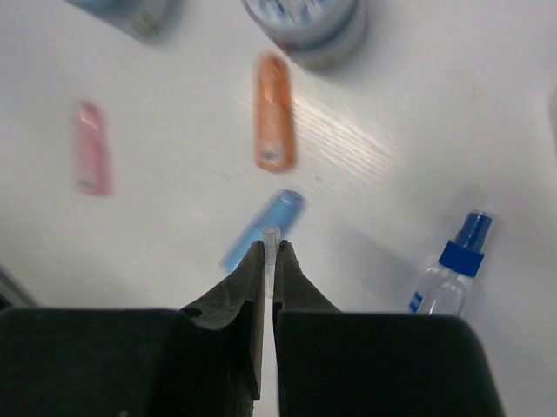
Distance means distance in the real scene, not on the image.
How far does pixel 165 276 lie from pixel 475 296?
24.5 centimetres

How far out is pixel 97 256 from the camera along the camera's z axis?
1.076 feet

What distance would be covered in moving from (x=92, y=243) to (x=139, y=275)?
62 millimetres

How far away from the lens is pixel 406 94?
8.91 inches

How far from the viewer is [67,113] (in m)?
0.325

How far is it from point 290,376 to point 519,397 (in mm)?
266

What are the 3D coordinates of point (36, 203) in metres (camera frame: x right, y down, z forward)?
(-0.258, -0.002, 0.349)

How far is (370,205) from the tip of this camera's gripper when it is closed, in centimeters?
11.3

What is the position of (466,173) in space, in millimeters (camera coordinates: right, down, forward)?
(116, -21, 218)

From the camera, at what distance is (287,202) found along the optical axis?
0.251m

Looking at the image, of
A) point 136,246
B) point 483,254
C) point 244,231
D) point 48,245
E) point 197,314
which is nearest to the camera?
point 197,314

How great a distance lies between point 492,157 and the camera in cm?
21.3

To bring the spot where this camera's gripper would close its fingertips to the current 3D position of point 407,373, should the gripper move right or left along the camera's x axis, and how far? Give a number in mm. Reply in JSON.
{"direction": "right", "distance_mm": 17}

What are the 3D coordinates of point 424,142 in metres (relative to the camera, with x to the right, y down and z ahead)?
(0.091, -0.042, 0.225)

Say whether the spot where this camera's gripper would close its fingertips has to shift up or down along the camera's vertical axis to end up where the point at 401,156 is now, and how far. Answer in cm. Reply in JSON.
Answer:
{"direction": "up", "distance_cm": 5.2}

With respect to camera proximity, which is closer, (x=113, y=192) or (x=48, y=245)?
(x=113, y=192)

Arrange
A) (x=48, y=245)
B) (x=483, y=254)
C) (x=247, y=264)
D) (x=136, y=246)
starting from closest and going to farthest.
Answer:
1. (x=247, y=264)
2. (x=483, y=254)
3. (x=136, y=246)
4. (x=48, y=245)

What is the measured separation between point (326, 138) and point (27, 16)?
32.4 cm

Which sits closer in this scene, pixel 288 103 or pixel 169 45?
pixel 288 103

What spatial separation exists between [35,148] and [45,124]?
0.029 meters

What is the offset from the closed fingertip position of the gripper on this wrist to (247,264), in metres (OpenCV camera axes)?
(-0.007, 0.000, -0.037)

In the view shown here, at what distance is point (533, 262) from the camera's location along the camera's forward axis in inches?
8.28

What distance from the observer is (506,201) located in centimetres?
21.3

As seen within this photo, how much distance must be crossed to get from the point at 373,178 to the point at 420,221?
0.140 ft

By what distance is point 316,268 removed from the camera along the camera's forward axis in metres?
0.257

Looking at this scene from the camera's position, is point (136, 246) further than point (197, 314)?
Yes

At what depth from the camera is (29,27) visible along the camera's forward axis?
1.087 ft
